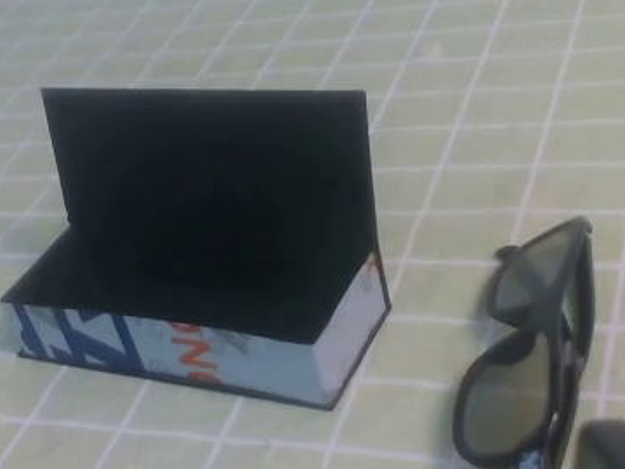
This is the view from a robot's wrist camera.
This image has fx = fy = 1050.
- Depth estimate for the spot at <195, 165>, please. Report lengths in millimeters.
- 457 mm
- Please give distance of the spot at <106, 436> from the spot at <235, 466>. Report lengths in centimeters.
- 6.5 cm
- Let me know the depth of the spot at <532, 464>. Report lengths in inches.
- 14.4 in
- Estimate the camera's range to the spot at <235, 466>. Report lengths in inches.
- 16.3 in
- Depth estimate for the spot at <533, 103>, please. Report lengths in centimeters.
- 61.0 cm
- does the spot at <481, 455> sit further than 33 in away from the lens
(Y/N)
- N
